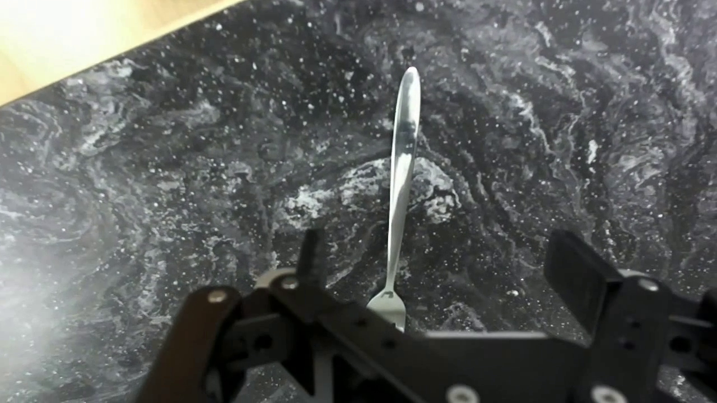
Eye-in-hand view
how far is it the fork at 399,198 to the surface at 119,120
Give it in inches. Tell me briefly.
~6 inches

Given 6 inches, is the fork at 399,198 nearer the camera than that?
No

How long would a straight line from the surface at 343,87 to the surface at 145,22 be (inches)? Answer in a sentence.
The distance is about 4 inches.

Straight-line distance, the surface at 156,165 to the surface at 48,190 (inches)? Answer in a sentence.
I'd say 2 inches.

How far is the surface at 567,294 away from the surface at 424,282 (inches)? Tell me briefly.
Best guess: 5 inches.

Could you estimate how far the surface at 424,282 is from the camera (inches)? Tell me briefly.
10 inches.

